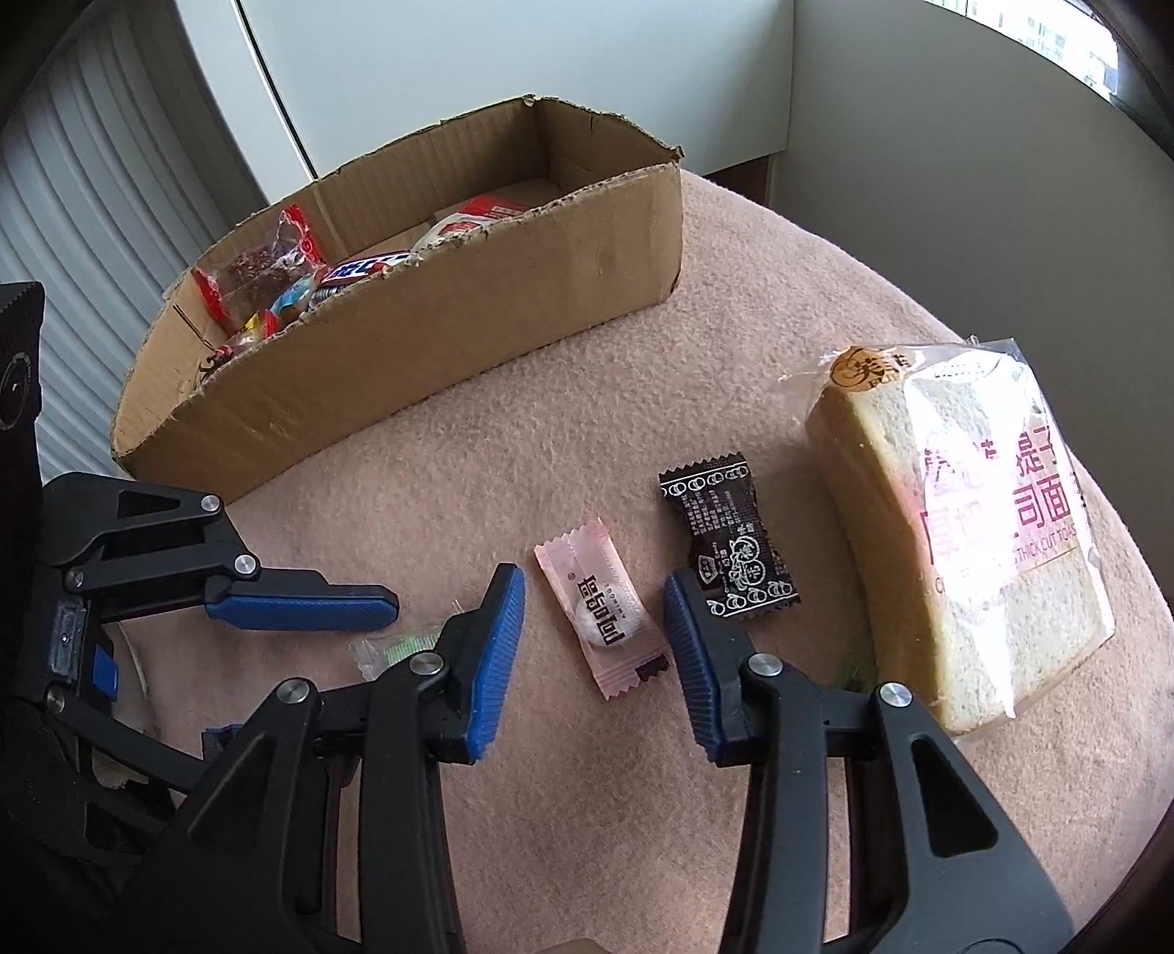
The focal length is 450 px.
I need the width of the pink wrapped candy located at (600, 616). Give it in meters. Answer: 0.02 m.
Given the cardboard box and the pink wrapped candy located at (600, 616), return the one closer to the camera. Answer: The pink wrapped candy.
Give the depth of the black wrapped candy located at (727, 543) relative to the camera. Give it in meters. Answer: 0.12 m.
